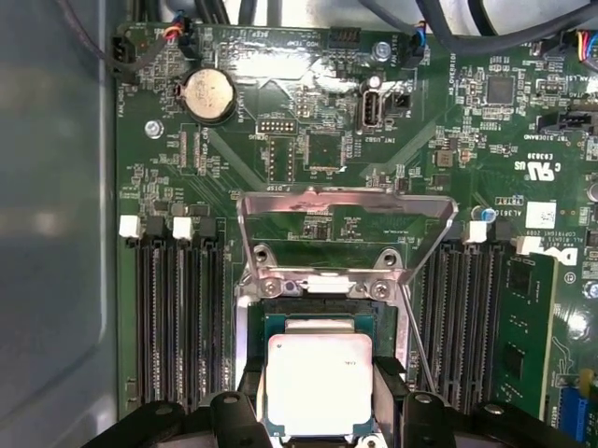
Q: Tell me how far into the scene the green memory stick seen at [523, 327] sits, measured from the camera.
A: 145 mm
Q: Find the distance between the thin retention lever seen at [420, 347] and the open motherboard socket seen at [318, 306].
A: 51 mm
Q: Give me the range from the camera to the thin retention lever seen at [420, 347].
A: 165 mm
